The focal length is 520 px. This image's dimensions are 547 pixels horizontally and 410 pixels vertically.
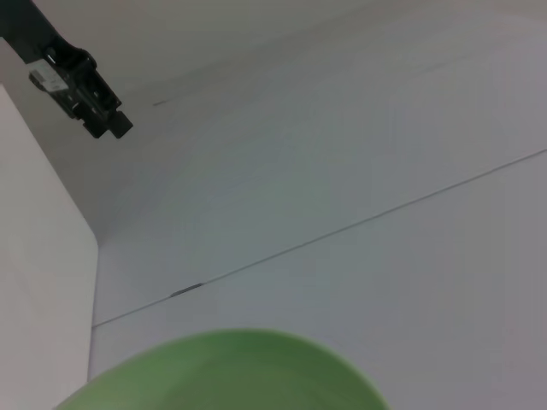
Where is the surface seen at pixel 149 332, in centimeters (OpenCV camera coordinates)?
(-17.7, 17.4, 71.4)

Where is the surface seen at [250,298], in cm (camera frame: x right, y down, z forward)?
(-3.9, 12.7, 71.0)

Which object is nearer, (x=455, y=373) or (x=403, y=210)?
(x=455, y=373)

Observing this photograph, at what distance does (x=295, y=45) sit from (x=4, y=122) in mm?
736

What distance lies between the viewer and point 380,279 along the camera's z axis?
687 millimetres

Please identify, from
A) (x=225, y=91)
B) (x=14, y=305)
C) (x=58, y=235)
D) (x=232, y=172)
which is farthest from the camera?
(x=225, y=91)

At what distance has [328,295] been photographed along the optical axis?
0.69 meters

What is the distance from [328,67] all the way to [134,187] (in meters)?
0.49

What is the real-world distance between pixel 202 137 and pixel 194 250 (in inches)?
12.44

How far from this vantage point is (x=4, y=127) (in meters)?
0.69

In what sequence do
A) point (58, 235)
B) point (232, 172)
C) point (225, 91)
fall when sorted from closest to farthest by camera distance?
point (58, 235) → point (232, 172) → point (225, 91)

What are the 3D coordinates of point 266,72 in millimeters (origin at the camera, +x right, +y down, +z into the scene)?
(-30, -307, 1184)

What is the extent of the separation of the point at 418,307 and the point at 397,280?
4.9cm

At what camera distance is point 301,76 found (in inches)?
44.60

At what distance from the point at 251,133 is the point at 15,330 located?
58.3cm

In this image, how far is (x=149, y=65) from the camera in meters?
1.23

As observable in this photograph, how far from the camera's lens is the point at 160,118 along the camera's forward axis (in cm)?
114.5

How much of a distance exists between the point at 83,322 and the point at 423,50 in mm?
839

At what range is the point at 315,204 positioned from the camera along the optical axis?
82.2 centimetres

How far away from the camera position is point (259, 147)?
974mm

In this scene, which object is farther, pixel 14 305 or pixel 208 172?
pixel 208 172

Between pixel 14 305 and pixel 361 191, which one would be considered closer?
pixel 14 305

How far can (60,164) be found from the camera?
1.11 metres
